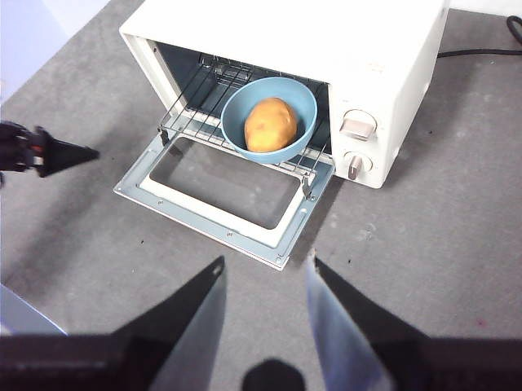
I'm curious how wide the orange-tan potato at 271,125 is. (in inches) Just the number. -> 2.7
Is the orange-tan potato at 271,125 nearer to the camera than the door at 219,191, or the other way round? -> orange-tan potato
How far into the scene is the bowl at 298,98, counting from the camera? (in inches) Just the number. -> 18.3
